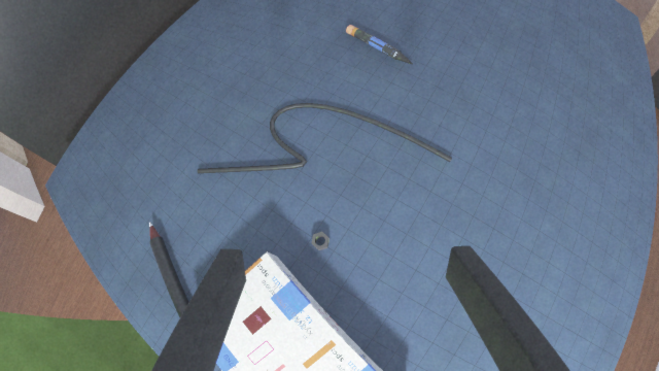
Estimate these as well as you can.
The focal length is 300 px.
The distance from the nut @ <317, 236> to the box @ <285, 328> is 7.7 cm.
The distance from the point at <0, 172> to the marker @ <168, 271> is 216.5 cm.
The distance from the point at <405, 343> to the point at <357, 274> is 6.7 cm.
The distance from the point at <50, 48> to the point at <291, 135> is 48.5 cm.
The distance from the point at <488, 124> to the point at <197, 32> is 39.2 cm.
